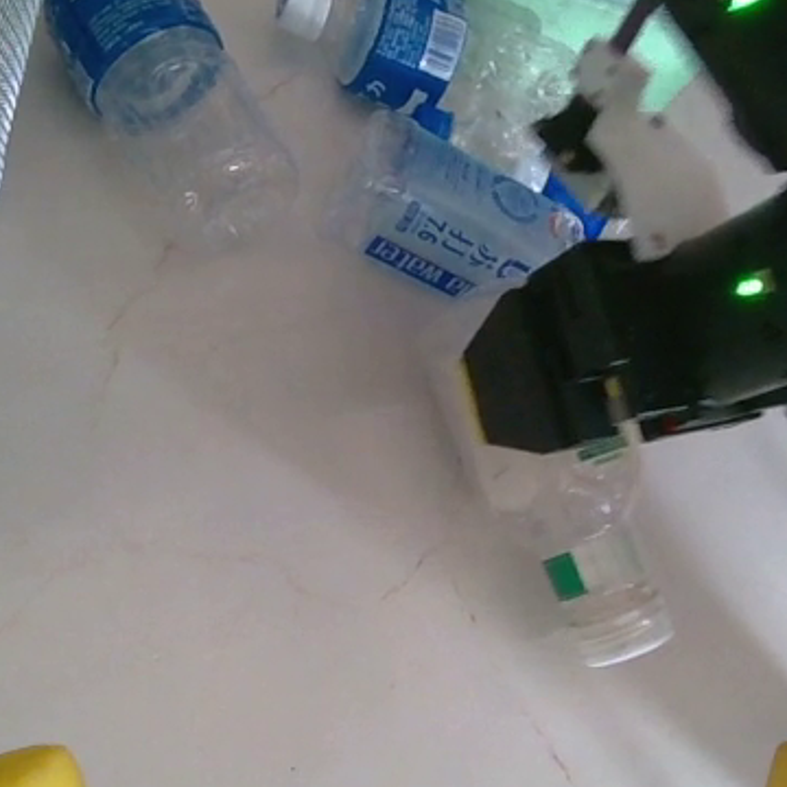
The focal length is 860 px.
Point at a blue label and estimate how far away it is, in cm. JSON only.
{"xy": [420, 42], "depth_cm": 42.5}
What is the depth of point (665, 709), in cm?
41.9
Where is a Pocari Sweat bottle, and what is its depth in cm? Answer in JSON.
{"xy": [138, 42], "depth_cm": 34.3}
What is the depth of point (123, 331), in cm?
35.6
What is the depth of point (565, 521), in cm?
37.0
